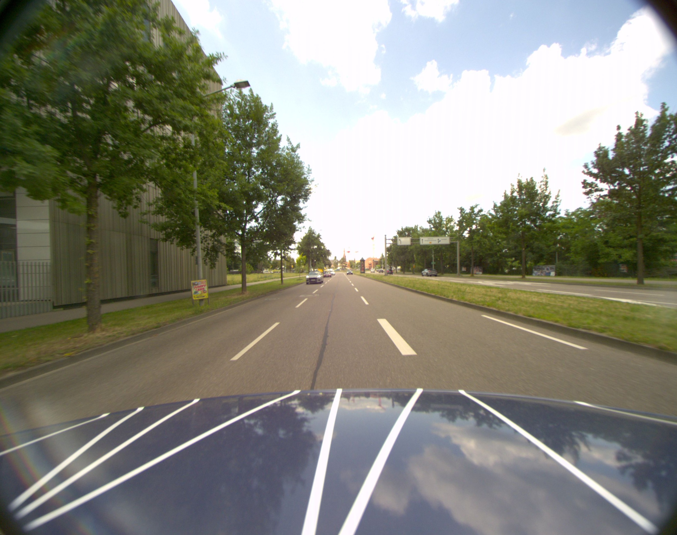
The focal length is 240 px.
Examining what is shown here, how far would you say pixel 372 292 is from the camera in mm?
15044

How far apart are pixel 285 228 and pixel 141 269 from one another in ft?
32.0

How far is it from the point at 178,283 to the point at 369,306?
17.0 metres

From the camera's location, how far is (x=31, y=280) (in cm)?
1010

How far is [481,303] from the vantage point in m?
8.00

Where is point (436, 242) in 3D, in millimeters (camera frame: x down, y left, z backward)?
(-4674, -16378, -40206)

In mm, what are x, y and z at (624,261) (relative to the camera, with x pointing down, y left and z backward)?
(-990, -30917, -25862)

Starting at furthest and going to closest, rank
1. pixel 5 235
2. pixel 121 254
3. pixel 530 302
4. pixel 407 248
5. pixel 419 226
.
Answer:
pixel 407 248 → pixel 419 226 → pixel 121 254 → pixel 5 235 → pixel 530 302

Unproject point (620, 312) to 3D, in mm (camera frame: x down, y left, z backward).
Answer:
(1093, -7297, -6175)

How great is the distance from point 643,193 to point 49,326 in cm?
3058

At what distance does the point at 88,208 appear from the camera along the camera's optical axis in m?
6.11

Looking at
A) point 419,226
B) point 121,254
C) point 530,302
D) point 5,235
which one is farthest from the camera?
point 419,226

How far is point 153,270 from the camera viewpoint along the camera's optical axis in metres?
17.0

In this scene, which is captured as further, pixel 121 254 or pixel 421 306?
pixel 121 254

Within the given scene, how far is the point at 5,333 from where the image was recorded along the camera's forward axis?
25.1ft

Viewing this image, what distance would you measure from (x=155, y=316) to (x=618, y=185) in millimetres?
29082

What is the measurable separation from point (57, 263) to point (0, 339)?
19.4 ft

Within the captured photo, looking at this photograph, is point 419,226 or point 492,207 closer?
point 492,207

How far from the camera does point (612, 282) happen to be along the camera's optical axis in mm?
17036

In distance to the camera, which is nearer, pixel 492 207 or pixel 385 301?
pixel 385 301

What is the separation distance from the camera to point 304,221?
1690 centimetres

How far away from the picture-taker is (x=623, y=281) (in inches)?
684

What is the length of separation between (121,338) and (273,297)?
9.81m
